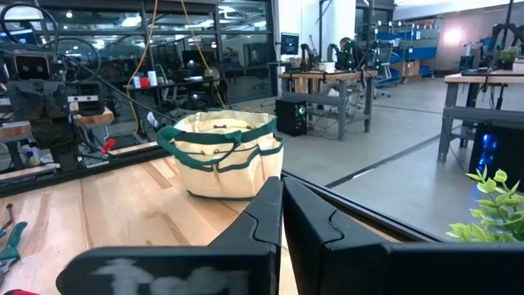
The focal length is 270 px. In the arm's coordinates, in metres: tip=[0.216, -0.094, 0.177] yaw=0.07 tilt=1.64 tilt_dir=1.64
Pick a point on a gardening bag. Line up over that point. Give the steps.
Gardening bag: at (226, 147)
Going straight down, the gripper lands: below the image
Offset right in the image ≈ -0.075 m
Offset up in the image ≈ 0.314 m
Image right, in the arm's axes = (cos(yaw), sin(yaw)) = (cos(0.07), sin(0.07)) = (0.998, 0.070)
Image up, in the arm's axes = (-sin(yaw), cos(yaw)) = (-0.070, 0.998)
Move = offset right × image right + offset up × image up = -0.075 × (0.998, 0.070) + 0.314 × (-0.070, 0.998) = (-0.097, 0.308) m
New position = tip + move = (0.216, -0.094) + (-0.097, 0.308) = (0.119, 0.214) m
Length of the move = √((-0.097)² + 0.308²) = 0.323 m
Lined up already (within 0.02 m)? 0.323 ≥ 0.02, so no
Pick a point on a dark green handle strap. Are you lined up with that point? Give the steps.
Dark green handle strap: at (168, 133)
Going straight down, the gripper lands: below the image
Offset right in the image ≈ -0.179 m
Offset up in the image ≈ 0.349 m
Image right, in the arm's axes = (cos(yaw), sin(yaw)) = (cos(0.07), sin(0.07)) = (0.998, 0.070)
Image up, in the arm's axes = (-sin(yaw), cos(yaw)) = (-0.070, 0.998)
Move = offset right × image right + offset up × image up = -0.179 × (0.998, 0.070) + 0.349 × (-0.070, 0.998) = (-0.203, 0.336) m
New position = tip + move = (0.216, -0.094) + (-0.203, 0.336) = (0.013, 0.242) m
Length of the move = √((-0.203)² + 0.336²) = 0.393 m
Lined up (within 0.02 m)? 0.393 ≥ 0.02, so no
